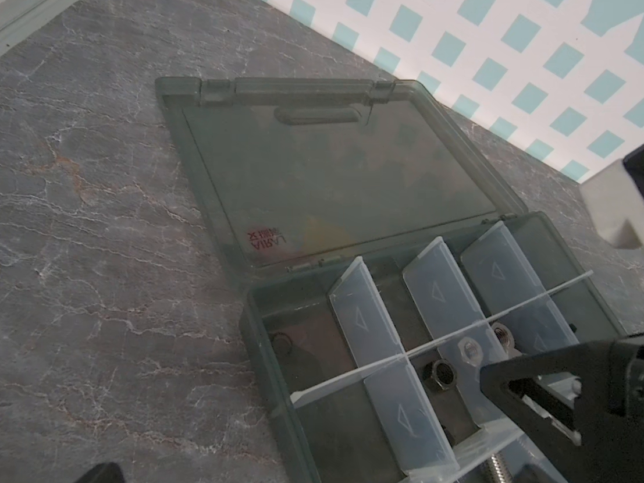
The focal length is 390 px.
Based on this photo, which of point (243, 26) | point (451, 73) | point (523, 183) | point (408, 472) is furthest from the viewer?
point (451, 73)

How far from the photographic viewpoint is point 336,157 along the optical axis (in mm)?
376

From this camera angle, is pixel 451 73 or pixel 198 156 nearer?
pixel 198 156

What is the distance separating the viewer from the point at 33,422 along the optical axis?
19.3 cm

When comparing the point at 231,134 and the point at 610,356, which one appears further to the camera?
the point at 231,134

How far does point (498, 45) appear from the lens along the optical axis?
47.9 centimetres

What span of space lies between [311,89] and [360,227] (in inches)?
5.91

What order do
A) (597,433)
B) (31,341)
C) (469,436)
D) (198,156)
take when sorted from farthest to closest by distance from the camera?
(198,156), (469,436), (31,341), (597,433)

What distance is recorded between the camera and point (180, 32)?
388 millimetres

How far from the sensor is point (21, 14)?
1.161 feet

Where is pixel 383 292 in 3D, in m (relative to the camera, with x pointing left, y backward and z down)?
(-0.049, -0.314, 0.039)

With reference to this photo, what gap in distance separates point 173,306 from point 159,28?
0.881ft

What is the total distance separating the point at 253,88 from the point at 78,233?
0.202 meters

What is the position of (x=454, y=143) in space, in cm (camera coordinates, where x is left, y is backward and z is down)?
(-14.5, -44.0, -10.0)

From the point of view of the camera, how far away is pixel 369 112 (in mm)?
426

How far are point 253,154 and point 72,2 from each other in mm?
209

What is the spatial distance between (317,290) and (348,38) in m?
0.367

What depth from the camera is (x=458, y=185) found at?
1.367 feet

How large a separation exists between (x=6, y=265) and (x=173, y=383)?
0.387 ft

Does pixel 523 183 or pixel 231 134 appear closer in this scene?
pixel 231 134

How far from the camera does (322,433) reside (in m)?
0.240

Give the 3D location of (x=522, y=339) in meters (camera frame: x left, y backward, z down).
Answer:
(-0.165, -0.321, 0.076)

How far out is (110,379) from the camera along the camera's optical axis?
21.6 cm
